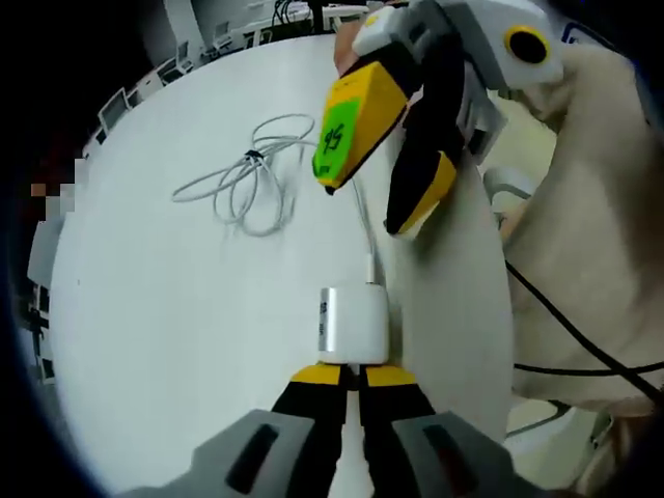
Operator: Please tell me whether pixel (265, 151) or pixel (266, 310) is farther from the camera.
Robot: pixel (265, 151)
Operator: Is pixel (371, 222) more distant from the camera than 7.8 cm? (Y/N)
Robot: Y
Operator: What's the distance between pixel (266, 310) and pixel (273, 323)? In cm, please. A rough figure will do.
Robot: 1
